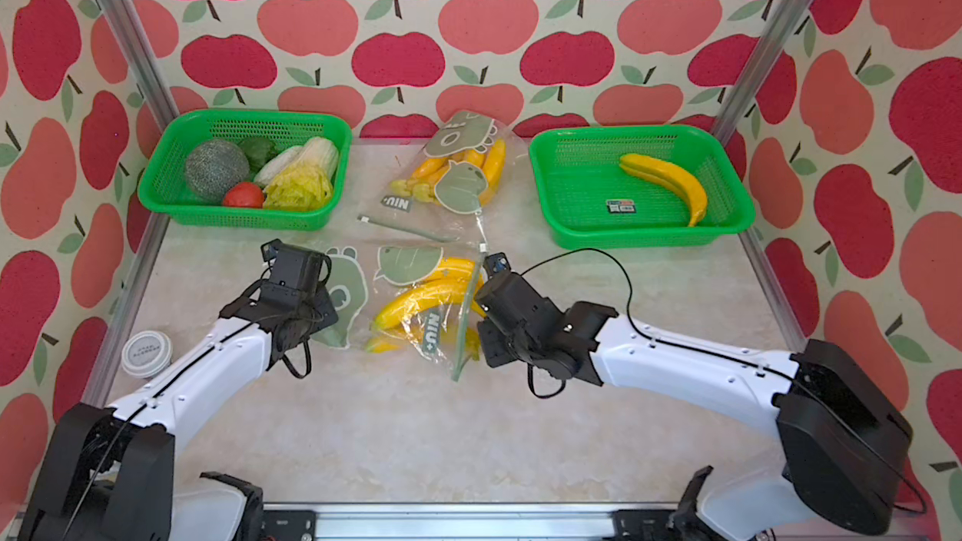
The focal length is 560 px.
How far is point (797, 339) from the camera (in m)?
1.004
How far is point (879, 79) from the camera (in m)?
0.827
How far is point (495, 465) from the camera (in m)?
0.822
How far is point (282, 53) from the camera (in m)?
1.109
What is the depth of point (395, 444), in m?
0.837
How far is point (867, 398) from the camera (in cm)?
45.9
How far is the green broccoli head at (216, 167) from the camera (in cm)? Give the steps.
Actual size ≈ 11.4 cm
Edges: (194, 189), (238, 145)
Size in the image = √((238 - 194)² + (189 - 145)²) = 62 px
Depth = focal length × actual size / size in the image = 560 × 11.4 / 62 = 103.0 cm
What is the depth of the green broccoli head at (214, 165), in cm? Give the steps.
Actual size ≈ 10.5 cm
Edges: (194, 145), (234, 185)
Size in the image = √((234 - 194)² + (185 - 145)²) = 57 px
Depth = focal length × actual size / size in the image = 560 × 10.5 / 57 = 103.2 cm
